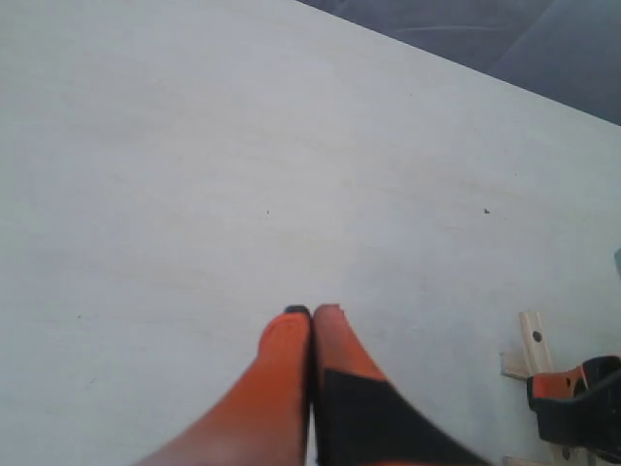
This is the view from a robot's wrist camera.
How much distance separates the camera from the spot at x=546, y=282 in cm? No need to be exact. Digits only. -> 47
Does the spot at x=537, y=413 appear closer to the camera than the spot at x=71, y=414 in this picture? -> No
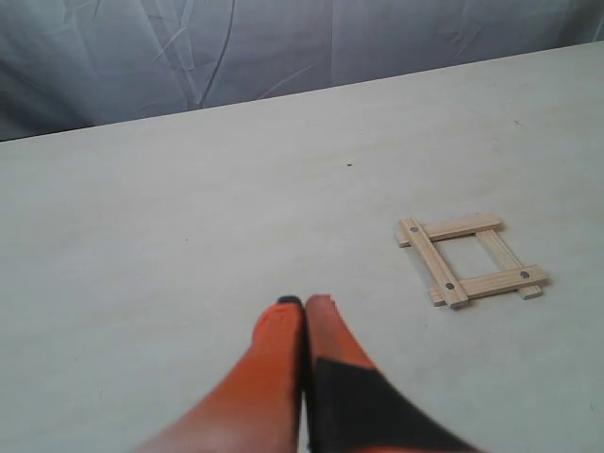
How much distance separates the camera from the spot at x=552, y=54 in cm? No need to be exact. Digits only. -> 84
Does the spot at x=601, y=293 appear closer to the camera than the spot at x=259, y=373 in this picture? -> No
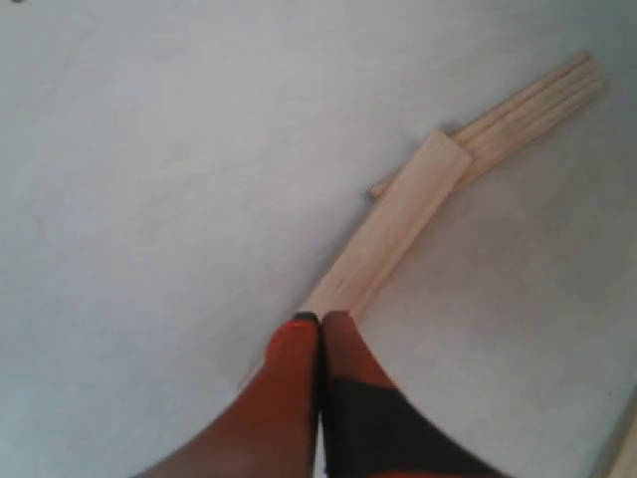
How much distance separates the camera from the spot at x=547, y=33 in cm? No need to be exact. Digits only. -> 21
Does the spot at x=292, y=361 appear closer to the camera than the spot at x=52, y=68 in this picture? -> Yes
